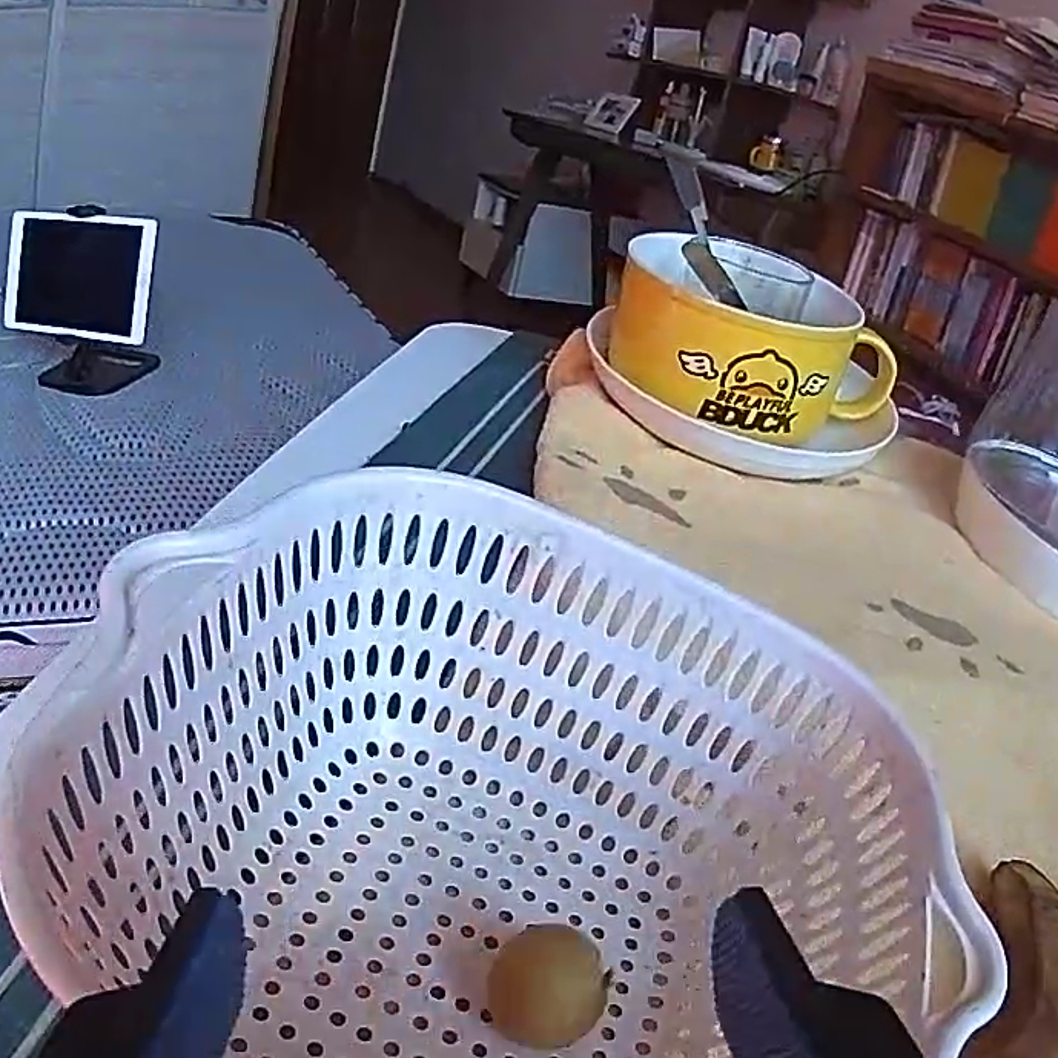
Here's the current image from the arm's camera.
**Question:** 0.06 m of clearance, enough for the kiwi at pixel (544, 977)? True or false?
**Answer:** true

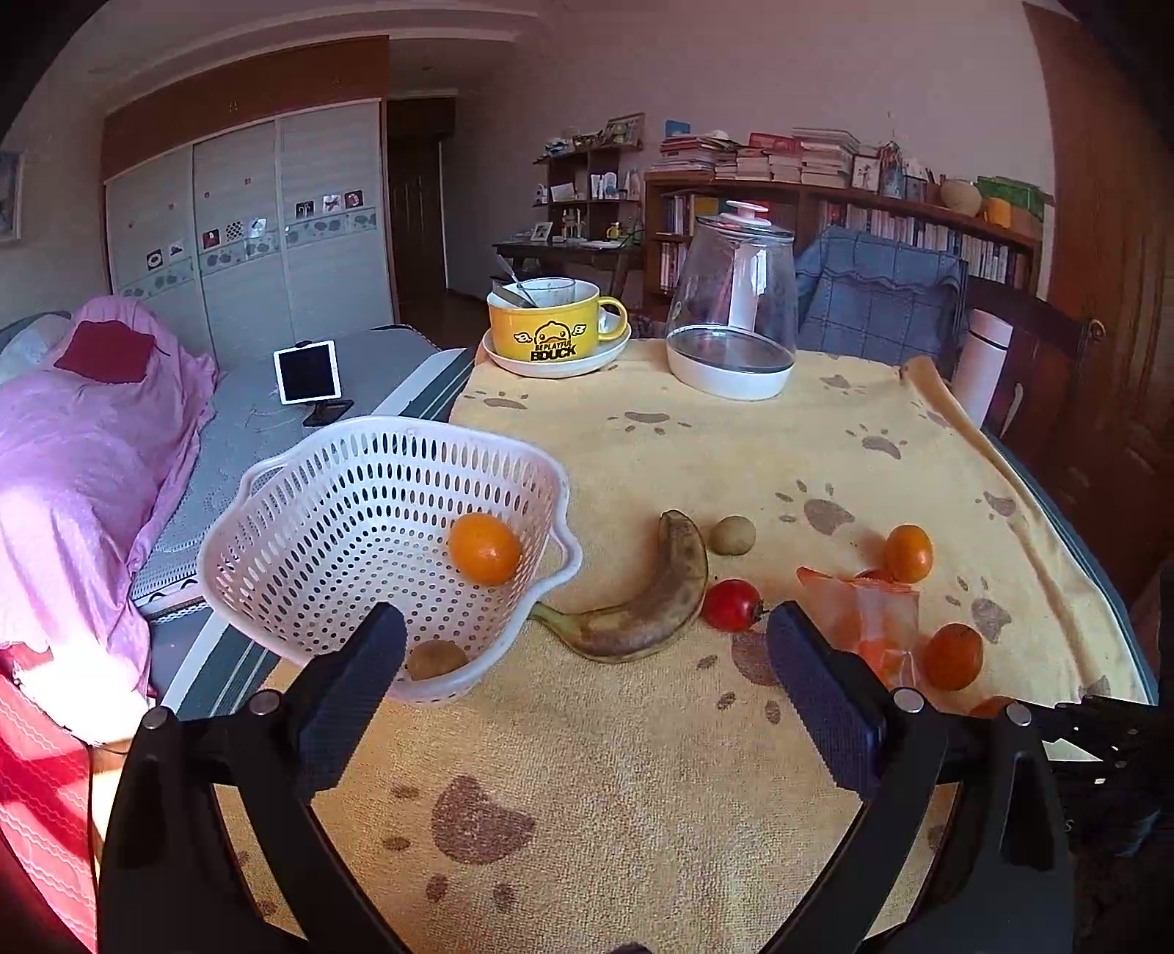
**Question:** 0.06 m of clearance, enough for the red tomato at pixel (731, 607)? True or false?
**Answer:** true

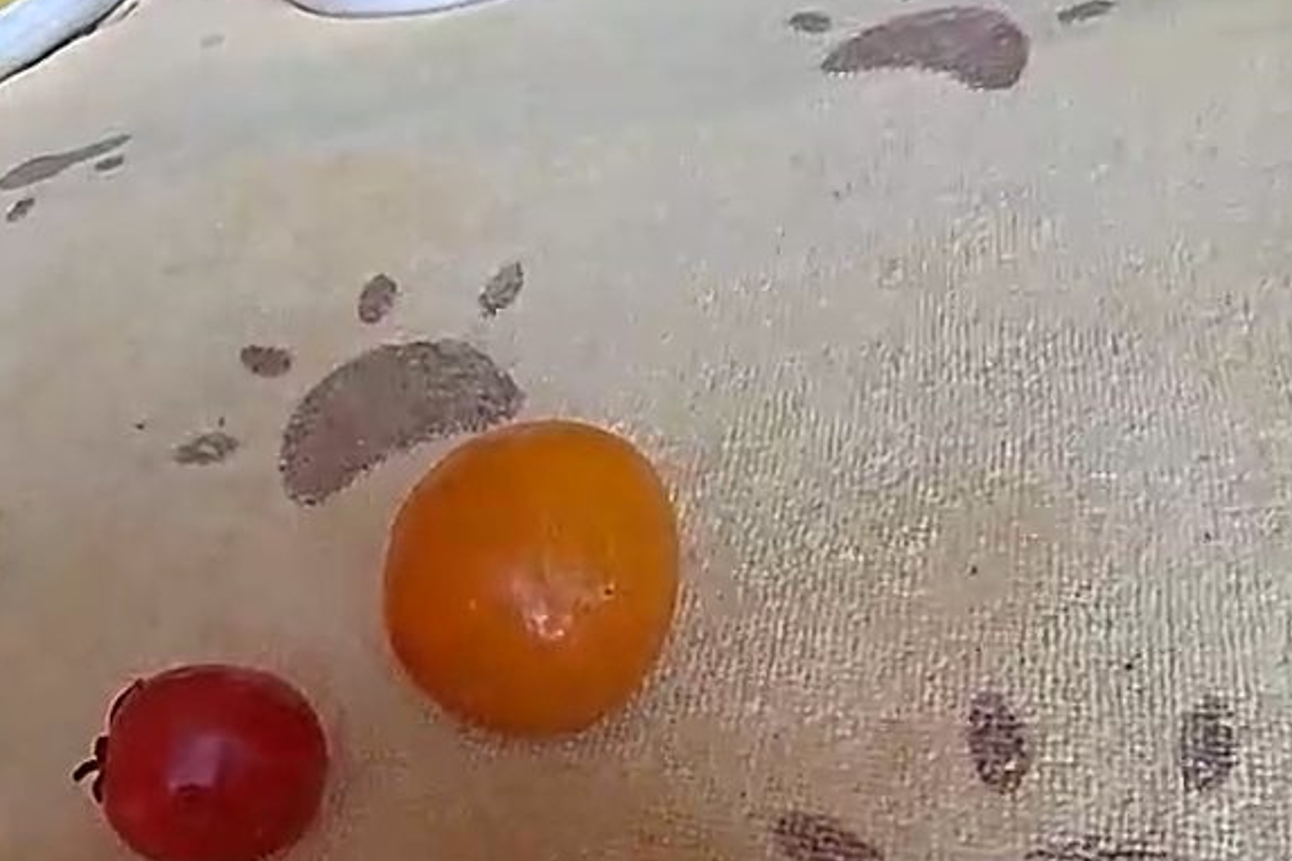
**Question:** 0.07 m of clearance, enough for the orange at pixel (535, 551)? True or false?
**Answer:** true

